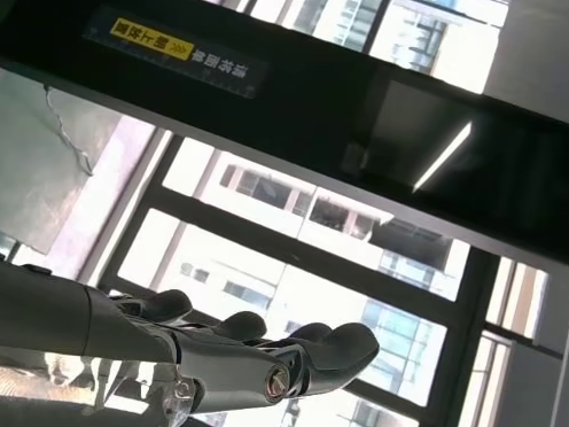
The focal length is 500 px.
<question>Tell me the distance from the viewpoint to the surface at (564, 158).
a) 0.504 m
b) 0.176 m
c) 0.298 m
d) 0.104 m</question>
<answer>a)</answer>
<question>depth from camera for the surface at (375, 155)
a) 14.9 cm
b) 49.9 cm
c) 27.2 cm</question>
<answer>b)</answer>
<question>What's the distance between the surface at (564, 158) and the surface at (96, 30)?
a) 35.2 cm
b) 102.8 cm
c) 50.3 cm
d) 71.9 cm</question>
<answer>c)</answer>
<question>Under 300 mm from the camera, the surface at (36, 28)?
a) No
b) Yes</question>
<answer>a)</answer>
